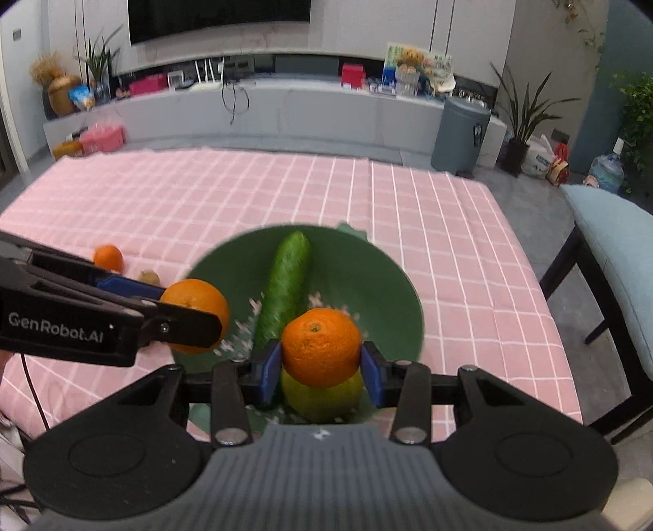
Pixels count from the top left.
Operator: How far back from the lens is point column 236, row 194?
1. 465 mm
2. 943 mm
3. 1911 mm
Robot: 1
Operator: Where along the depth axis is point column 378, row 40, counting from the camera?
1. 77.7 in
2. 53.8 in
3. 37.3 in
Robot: 2
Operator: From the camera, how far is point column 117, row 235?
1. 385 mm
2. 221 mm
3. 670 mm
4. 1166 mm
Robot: 1
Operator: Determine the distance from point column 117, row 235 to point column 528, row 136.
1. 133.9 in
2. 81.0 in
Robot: 2
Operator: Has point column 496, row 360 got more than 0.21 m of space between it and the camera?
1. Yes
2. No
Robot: 1
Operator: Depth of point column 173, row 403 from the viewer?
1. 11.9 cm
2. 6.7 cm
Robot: 2
